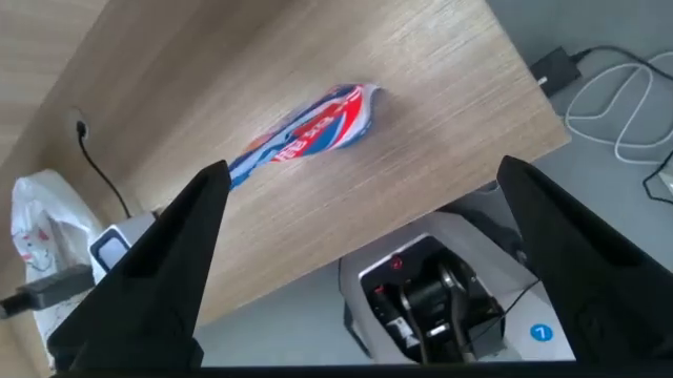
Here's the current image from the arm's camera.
how far is point (x=270, y=218) from point (x=271, y=93) in real life
Answer:
16.0 centimeters
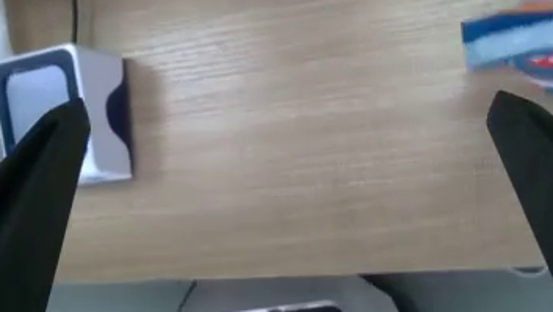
how far is point (x=296, y=157) from point (x=190, y=179) in real life
Answer:
9.3 centimeters
